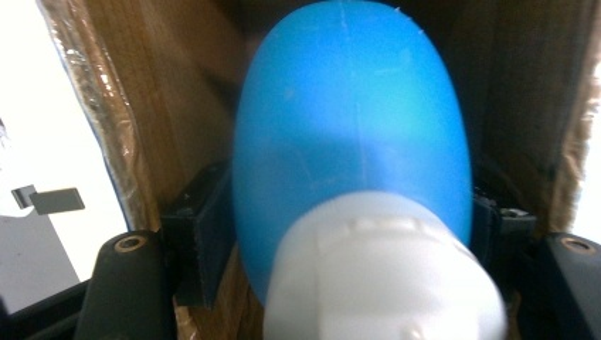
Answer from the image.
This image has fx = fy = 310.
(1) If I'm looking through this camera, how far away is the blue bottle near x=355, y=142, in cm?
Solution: About 6.6cm.
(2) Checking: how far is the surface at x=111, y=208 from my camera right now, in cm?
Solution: About 27.8cm.
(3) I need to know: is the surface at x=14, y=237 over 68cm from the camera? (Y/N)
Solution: N.
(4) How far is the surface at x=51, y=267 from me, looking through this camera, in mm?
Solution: About 307mm.
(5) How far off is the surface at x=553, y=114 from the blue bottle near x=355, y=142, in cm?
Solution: About 4.2cm.
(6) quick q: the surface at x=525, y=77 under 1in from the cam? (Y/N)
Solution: N.
